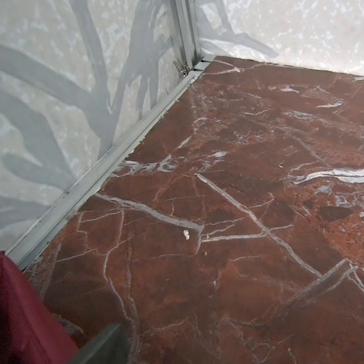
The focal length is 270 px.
the surface at (99, 53) or the surface at (155, 356) nearer to camera

surface at (155, 356)

In this picture, how far from the camera is the surface at (220, 311), in centimetres? Number only.

17.6

From the surface at (220, 311), how far is the surface at (162, 216), in centimetres? Number only.

9.1

Need depth of the surface at (151, 264) from the camera. Give it in centimetres. Number only.

21.3

Taking depth into account, what's the distance between the surface at (151, 264) and the surface at (113, 321), in centimetres? Number only.

3.9

how far is the surface at (68, 39) from the surface at (99, 53) in real life
Give it in centimetres. Number only.

3.8

Is it the case that the surface at (113, 321) lies farther from the camera than the surface at (162, 216)? (Y/N)

N

Estimate depth: the surface at (68, 39). Give it in centimetres. Number only.

32.7

